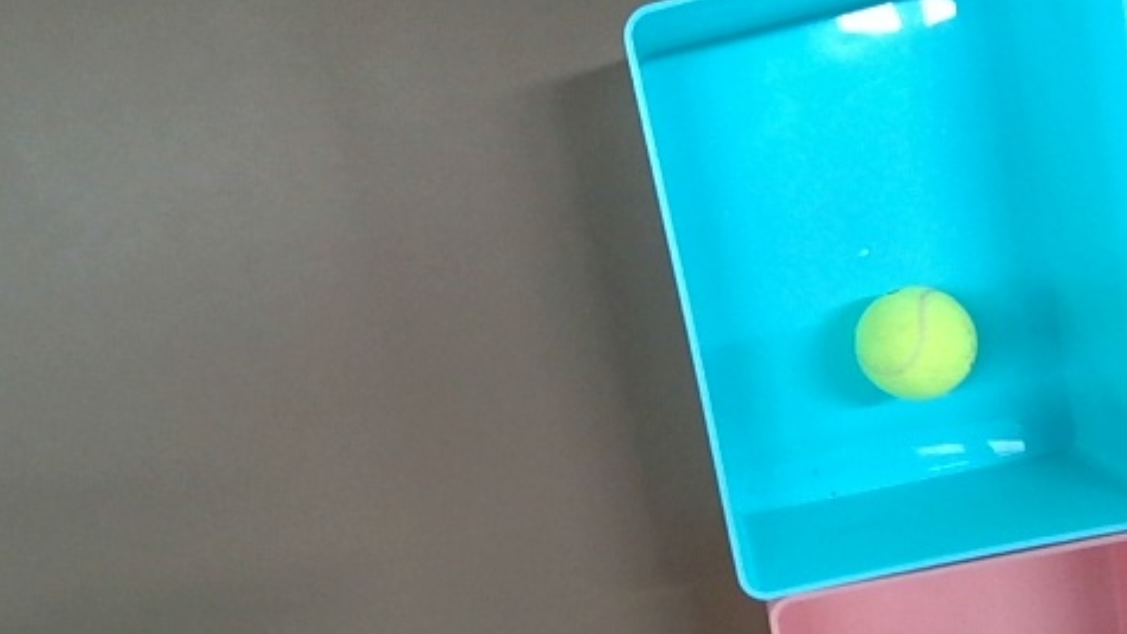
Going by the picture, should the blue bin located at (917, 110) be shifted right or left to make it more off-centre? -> right
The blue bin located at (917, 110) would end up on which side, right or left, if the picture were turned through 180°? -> left
